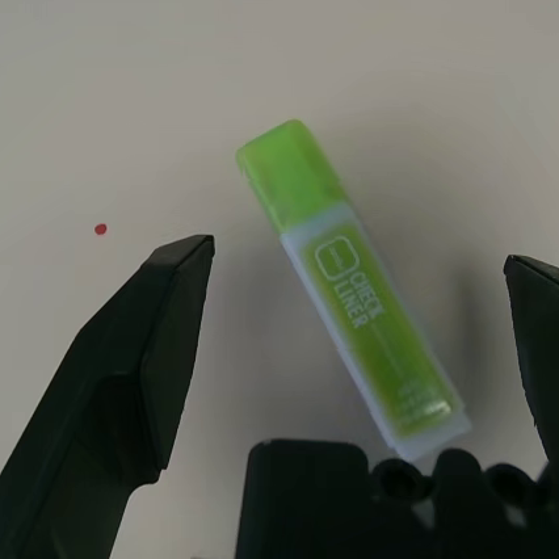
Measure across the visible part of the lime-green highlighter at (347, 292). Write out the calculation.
True span ≈ 2.3 cm
Edge pixels: (318, 309), (387, 271)
Span in pixels = √((387 − 318)² + (309 − 271)²) = 79 px
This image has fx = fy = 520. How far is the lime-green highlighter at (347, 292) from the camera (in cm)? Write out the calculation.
Distance = focal length × true span / span in pixels = 520 × 2.3 / 79 = 15.1 cm
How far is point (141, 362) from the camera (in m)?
0.08
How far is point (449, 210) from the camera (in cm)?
16.7
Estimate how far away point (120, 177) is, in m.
0.18
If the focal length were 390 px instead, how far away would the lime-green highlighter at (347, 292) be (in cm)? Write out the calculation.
Distance = focal length × true span / span in pixels = 390 × 2.3 / 79 = 11.4 cm
